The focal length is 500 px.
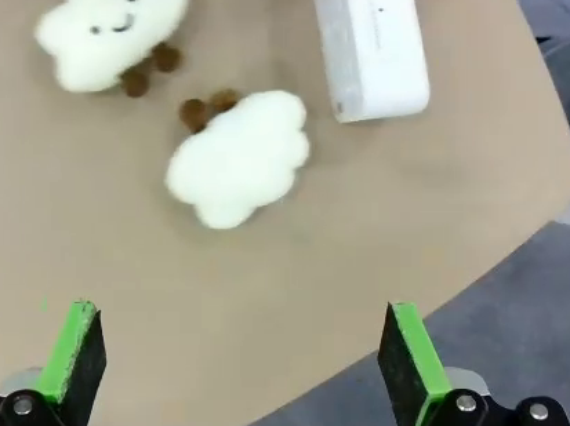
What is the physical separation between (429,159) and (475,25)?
127 mm

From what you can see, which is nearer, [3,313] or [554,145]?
[3,313]

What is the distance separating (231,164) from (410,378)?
218 mm

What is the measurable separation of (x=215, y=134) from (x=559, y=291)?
1.642 m

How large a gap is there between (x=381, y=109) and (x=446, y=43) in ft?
0.437

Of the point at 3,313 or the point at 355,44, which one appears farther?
the point at 3,313

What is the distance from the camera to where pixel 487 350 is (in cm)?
150.7

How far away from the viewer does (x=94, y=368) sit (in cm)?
12.6

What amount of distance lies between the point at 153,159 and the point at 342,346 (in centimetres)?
21.1

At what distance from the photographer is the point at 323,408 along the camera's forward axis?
136.8 centimetres

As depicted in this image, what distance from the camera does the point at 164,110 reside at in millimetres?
342

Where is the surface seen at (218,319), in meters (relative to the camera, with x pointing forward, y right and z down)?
(0.372, -0.049, 0.081)

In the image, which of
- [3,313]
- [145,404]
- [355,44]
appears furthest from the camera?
[145,404]

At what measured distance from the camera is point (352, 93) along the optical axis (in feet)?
1.042

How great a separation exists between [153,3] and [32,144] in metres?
0.134

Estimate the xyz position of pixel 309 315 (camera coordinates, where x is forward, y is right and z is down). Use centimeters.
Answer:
(38.8, 2.0, 8.0)

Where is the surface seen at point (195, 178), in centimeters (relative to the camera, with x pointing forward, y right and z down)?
(31.4, -5.7, -2.2)

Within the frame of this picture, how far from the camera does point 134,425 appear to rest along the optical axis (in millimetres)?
367

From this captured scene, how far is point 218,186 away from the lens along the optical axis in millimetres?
316

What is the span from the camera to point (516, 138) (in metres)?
0.415

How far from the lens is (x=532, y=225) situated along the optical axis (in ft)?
1.415

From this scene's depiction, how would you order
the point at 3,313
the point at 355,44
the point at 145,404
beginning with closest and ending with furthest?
the point at 355,44 < the point at 3,313 < the point at 145,404

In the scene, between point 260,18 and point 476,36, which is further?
point 476,36
